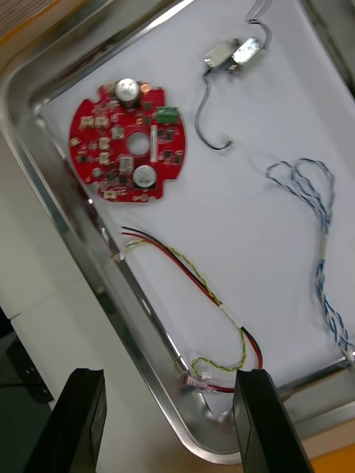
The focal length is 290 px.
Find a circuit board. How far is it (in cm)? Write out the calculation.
Position in the image: (100, 142)
Edges: (69, 142), (185, 142)
Size in pixels = 185 − 69 = 116 px
Real size ≈ 8.9 cm
Depth = focal length × real size / size in pixels = 290 × 8.9 / 116 = 22.2 cm
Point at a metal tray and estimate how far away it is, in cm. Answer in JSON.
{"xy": [78, 46], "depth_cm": 21.6}
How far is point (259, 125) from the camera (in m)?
0.220
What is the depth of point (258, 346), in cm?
23.3
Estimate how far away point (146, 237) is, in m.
0.240
